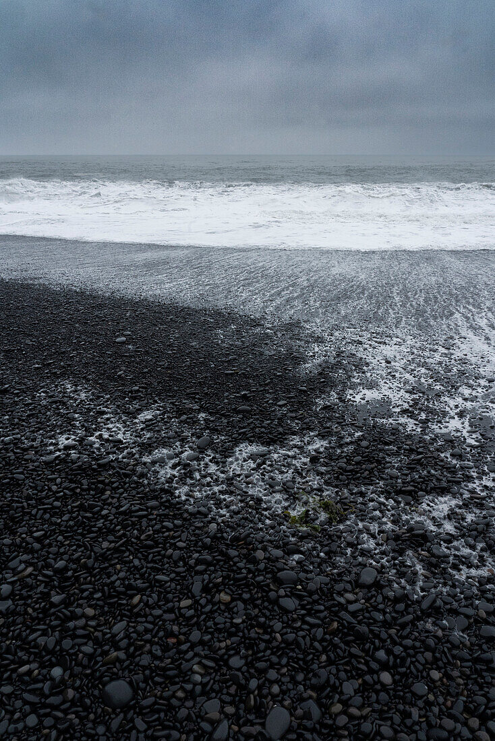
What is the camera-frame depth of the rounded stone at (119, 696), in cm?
219.5
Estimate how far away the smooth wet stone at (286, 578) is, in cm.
286.9
